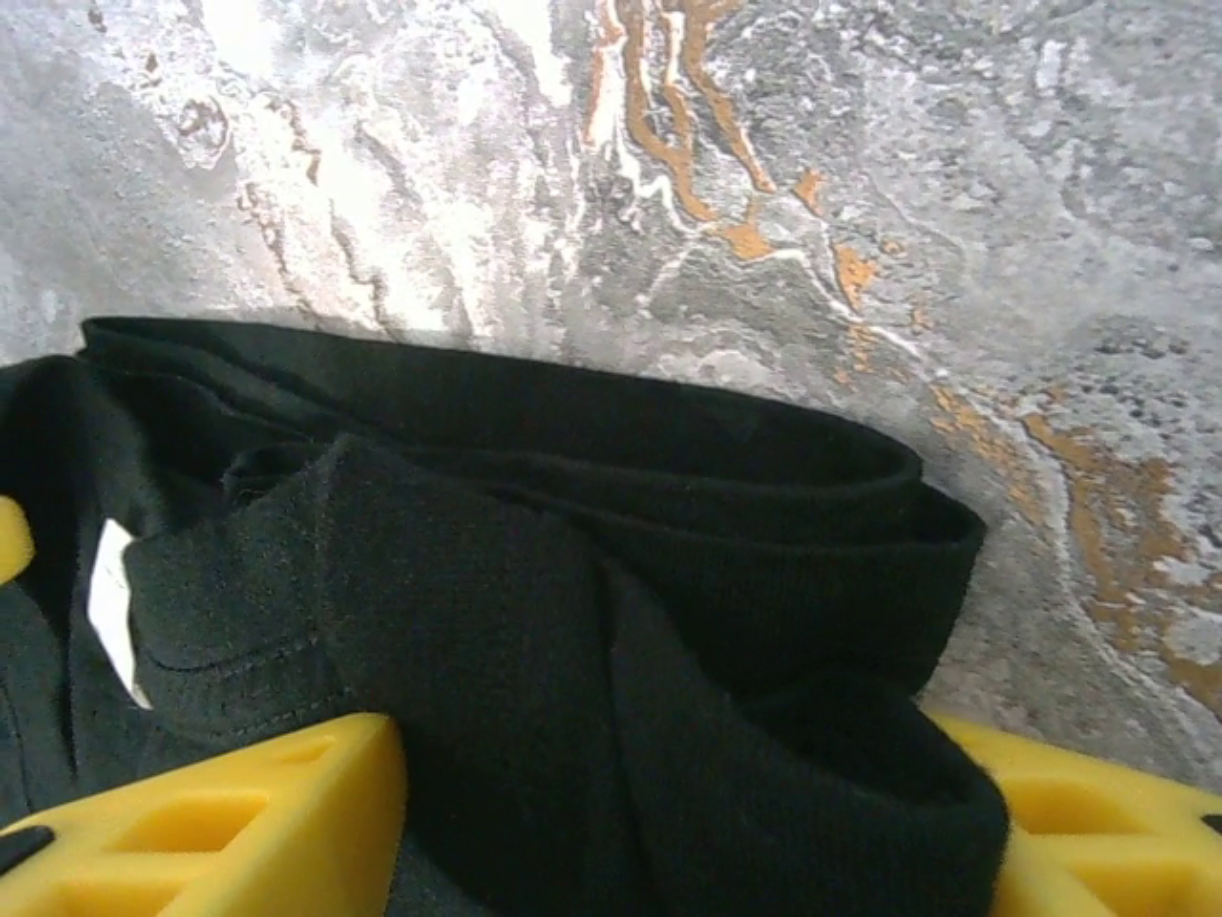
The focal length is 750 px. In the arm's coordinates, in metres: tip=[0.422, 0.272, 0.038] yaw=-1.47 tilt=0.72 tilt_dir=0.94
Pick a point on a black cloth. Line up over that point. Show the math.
Black cloth: pixel (646, 612)
Going straight down, the gripper lands at: (622, 741)
Gap right in the picture ≈ 0.011 m
Gap up in the picture ≈ 0.019 m
Picture right, in the arm's axes = (cos(yaw), sin(yaw)) = (cos(-1.47), sin(-1.47)) = (0.101, -0.995)
Picture up, in the arm's axes = (-sin(yaw), cos(yaw)) = (0.995, 0.101)
Move = gap right × picture right + gap up × picture up = 0.011 × (0.101, -0.995) + 0.019 × (0.995, 0.101) = (0.020, -0.009) m
Target = tip + move = (0.422, 0.272) + (0.020, -0.009) = (0.442, 0.263) m
Length of the move = √(0.020² + (-0.009)²) = 0.022 m
Lined up before the move (within 0.02 m)? 0.022 ≥ 0.02, so no
